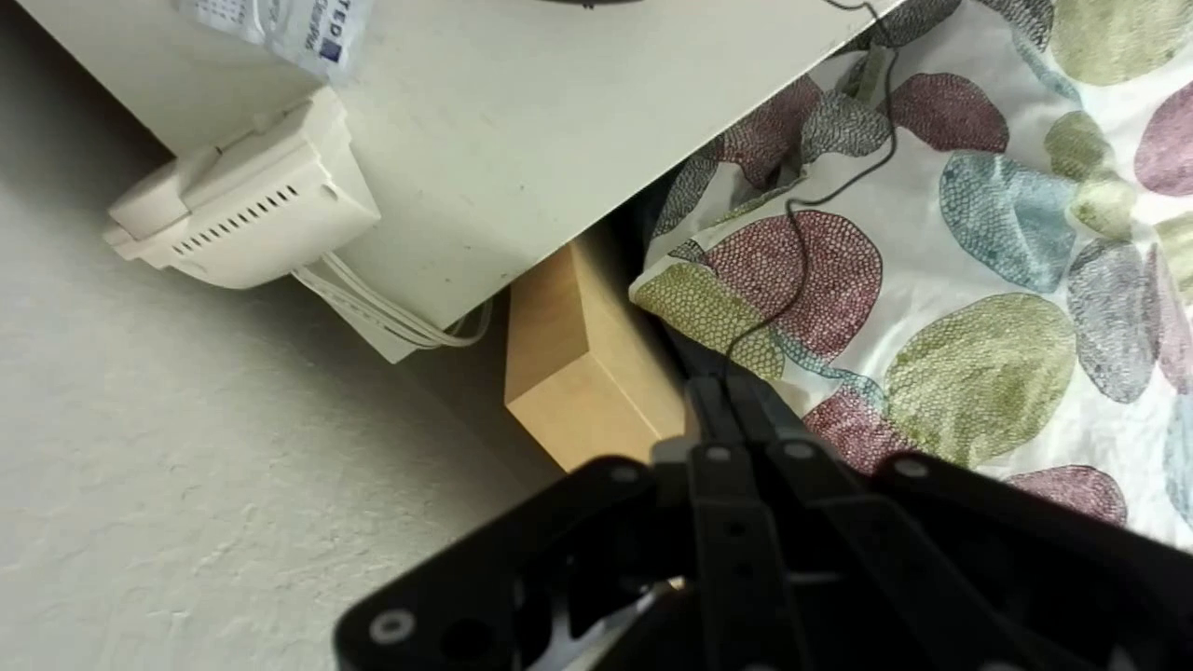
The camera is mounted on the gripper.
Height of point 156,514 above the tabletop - 5.7 in.
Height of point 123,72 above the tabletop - 0.0 in.
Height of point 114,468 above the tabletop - 5.5 in.
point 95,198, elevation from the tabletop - 0.8 in.
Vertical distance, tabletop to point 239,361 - 1.6 in.
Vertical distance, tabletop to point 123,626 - 7.4 in.
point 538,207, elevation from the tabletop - 0.0 in.
